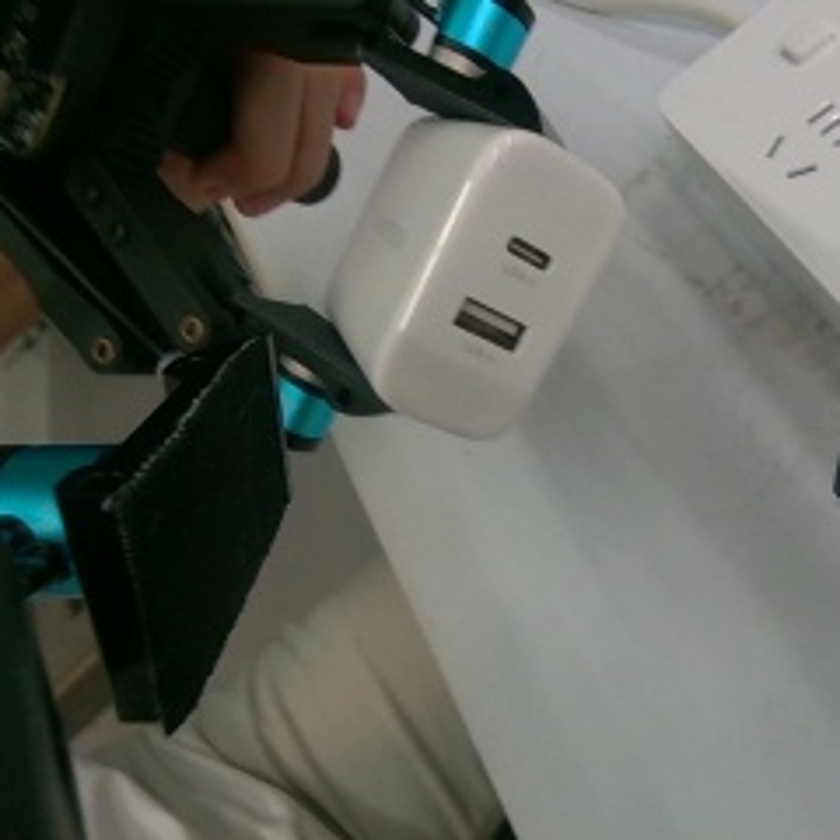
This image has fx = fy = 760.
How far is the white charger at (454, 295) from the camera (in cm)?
11.8
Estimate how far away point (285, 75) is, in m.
0.20
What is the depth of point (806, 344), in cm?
21.6
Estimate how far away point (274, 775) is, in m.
0.40
